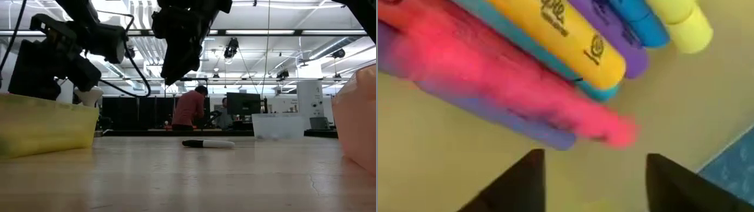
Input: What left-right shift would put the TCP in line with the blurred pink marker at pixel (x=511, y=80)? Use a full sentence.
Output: To be in line with the blurred pink marker at pixel (x=511, y=80), the fingertips should slide 3.1 cm to the left.
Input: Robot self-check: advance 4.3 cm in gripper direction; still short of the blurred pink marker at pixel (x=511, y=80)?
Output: nope
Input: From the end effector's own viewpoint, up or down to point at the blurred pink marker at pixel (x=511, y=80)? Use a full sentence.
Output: In image space, the end effector points at the blurred pink marker at pixel (x=511, y=80) after moving up.
